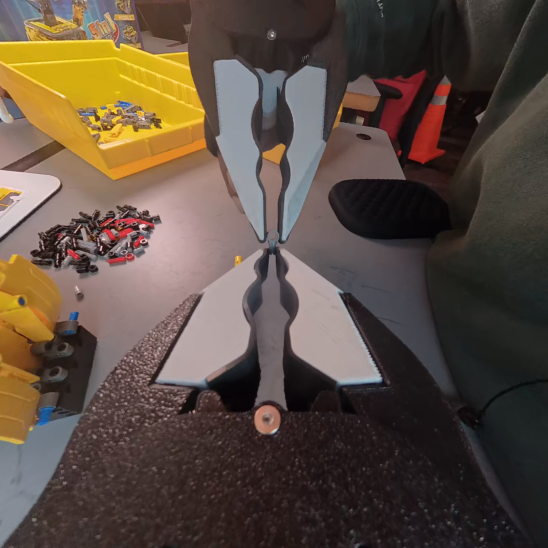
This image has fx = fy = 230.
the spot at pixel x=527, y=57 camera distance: 189 millimeters.
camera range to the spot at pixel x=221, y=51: 128 millimeters.
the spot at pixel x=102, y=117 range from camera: 435 millimeters.
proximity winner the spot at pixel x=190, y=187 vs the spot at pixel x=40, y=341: The spot at pixel x=40, y=341.
